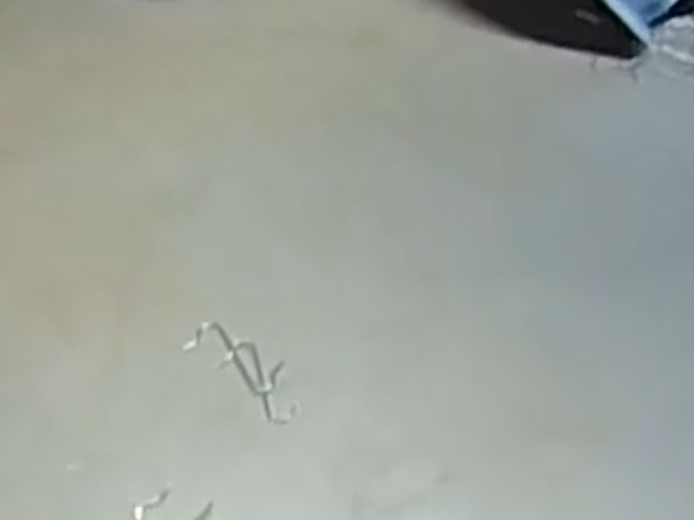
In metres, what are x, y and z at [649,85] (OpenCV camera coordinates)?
(0.130, -0.075, 0.551)

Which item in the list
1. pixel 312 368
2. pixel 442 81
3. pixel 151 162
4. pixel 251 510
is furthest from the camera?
pixel 442 81

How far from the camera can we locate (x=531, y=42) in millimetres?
569

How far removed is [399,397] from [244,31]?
210 millimetres

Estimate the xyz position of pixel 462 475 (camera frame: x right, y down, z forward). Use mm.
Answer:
(36, 67, 404)

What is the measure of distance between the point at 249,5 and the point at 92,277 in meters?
0.177

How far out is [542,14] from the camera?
1.900ft

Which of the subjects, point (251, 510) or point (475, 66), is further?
point (475, 66)

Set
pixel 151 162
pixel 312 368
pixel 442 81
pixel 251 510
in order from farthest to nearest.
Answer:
pixel 442 81
pixel 151 162
pixel 312 368
pixel 251 510

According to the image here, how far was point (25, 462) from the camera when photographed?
406 mm

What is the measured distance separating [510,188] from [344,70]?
0.094 metres

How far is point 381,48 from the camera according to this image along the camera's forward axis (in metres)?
0.563

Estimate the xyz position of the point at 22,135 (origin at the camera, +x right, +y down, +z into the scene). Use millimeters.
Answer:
(-124, -48, 505)

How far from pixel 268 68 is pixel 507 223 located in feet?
0.425

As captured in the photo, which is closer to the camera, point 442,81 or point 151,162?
point 151,162

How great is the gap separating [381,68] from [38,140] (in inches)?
5.75

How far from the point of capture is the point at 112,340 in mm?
439

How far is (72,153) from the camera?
49.9cm

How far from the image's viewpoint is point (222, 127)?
519 millimetres

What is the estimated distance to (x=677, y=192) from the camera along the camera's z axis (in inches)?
19.92

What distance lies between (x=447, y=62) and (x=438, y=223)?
9.9 cm

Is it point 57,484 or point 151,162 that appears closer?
point 57,484

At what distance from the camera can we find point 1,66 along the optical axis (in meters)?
0.533
